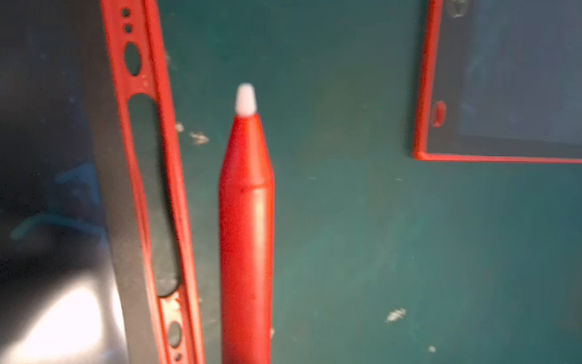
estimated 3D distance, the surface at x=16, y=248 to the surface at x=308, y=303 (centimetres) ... 11.0
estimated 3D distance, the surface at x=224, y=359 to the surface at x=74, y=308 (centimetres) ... 5.6
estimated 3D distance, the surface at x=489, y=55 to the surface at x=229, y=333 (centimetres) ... 19.8
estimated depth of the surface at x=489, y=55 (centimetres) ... 22.7
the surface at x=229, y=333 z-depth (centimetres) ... 8.4
